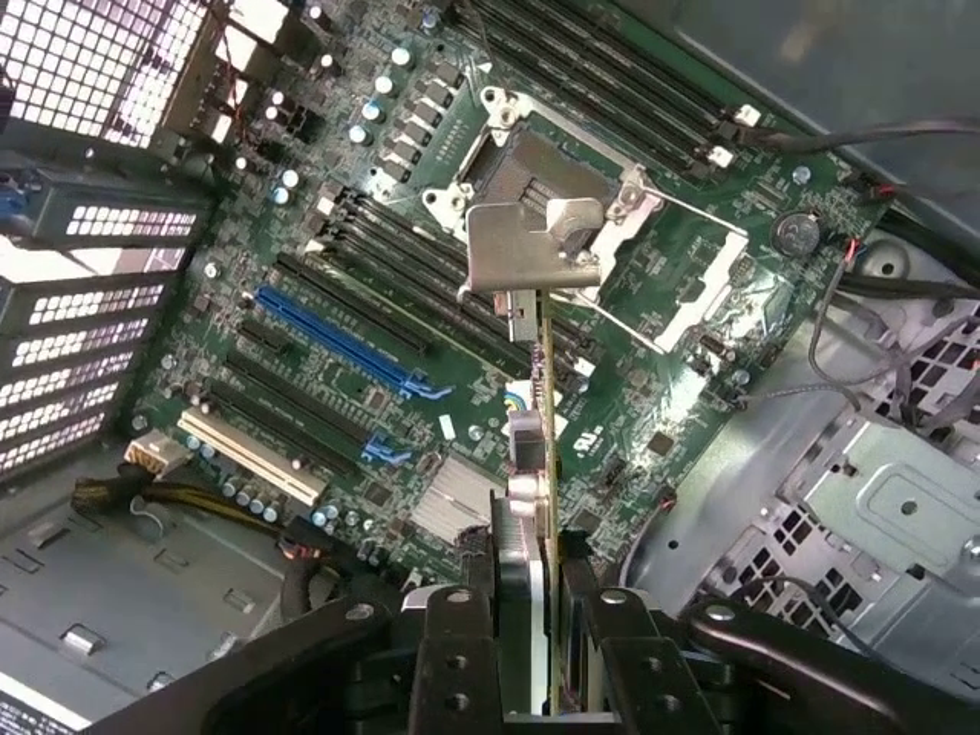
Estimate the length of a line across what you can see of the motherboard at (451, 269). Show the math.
Physical size ≈ 29.1 cm
Edges: (233, 127), (712, 439)
Apparent size = √((712 − 233)² + (439 − 127)²) = 572 px
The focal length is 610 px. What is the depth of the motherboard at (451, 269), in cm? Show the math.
Depth = focal length × physical size / apparent size = 610 × 29.1 / 572 = 31.0 cm
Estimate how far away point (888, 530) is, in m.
0.237
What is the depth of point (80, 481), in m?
0.282
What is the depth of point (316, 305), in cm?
31.8
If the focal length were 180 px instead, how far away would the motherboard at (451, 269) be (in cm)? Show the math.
Depth = focal length × physical size / apparent size = 180 × 29.1 / 572 = 9.2 cm
